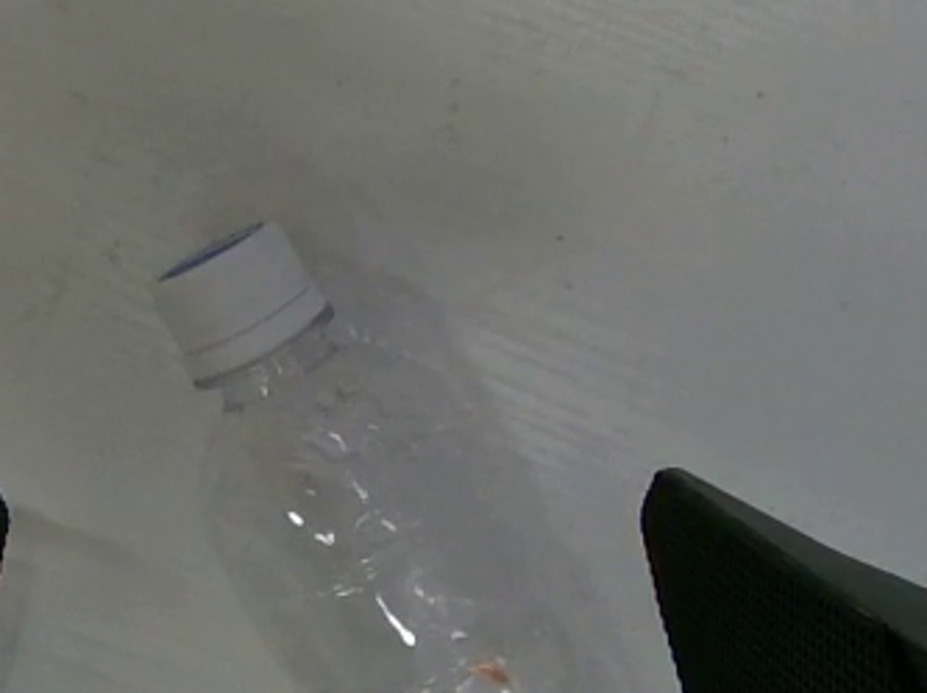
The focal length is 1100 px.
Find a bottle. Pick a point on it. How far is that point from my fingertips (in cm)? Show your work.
Where the fingertips would meet: pixel (323, 460), depth ≈ 14.9 cm
Bottle: pixel (371, 549), depth ≈ 27.4 cm
Forward = object depth − fingertip depth = 27.4 − 14.9 = 12.5 cm
Right of the fingertips ≈ 1.1 cm
Down from the fingertips ≈ 3.7 cm
Total distance = √(forward² + right² + down²) = √(12.5² + 1.1² + 3.7²) = 13.1 cm
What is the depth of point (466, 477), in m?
0.27
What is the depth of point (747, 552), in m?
0.11
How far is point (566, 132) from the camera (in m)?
0.24
